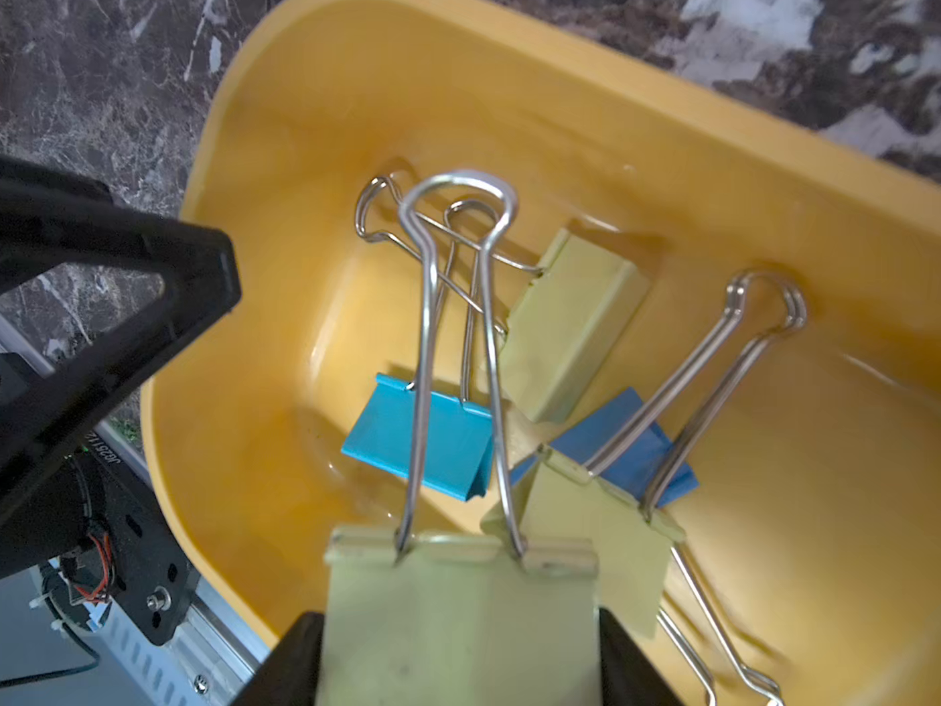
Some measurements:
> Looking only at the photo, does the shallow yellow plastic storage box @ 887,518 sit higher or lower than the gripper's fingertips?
higher
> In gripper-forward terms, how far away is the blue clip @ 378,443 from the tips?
71 millimetres
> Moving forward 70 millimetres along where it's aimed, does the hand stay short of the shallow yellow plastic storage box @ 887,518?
no
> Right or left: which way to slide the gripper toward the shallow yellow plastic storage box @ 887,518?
right
